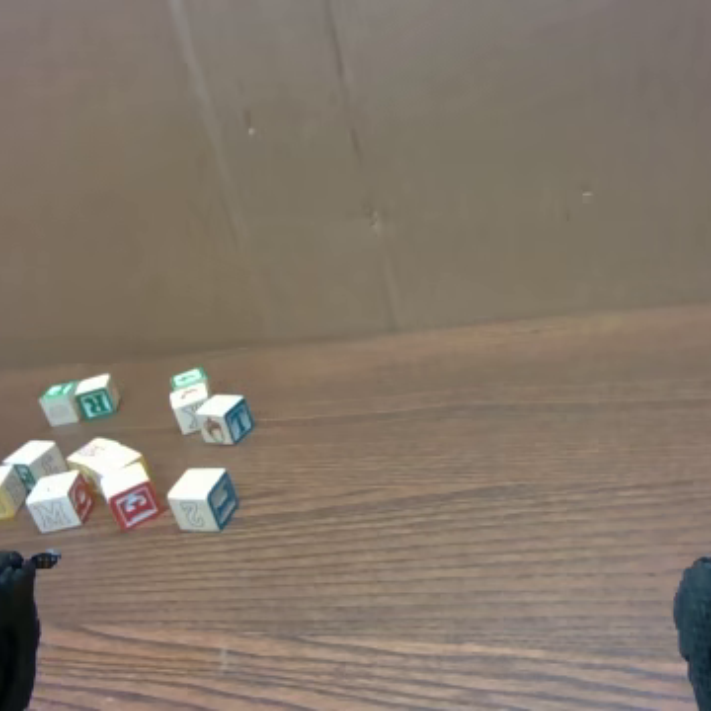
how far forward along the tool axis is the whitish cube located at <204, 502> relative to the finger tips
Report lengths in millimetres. Counting only the direction the gripper points, the whitish cube located at <204, 502> is ahead of the jaw tips by 261mm.
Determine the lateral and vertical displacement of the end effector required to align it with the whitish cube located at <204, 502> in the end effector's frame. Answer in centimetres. Aligning the claw with the whitish cube located at <204, 502> in the gripper's own frame takes 10.9cm to the left and 18.6cm down.
